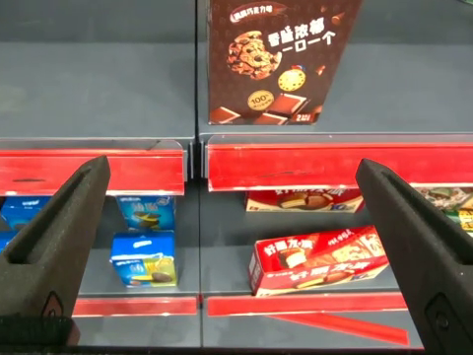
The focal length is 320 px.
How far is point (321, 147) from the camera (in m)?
0.258
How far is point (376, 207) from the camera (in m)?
0.112
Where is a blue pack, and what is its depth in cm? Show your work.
Pixel: (142, 250)
Edge pixels: (110, 260), (173, 258)
Apparent size = √((173 - 110)² + (260 - 258)²) = 63 px
Actual size ≈ 9.7 cm
Distance from the camera = focal length × actual size / apparent size = 320 × 9.7 / 63 = 49.3 cm
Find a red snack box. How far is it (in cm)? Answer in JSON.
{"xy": [306, 261], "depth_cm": 51.2}
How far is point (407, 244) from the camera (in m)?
0.094
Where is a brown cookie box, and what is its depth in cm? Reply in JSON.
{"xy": [300, 29], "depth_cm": 19.9}
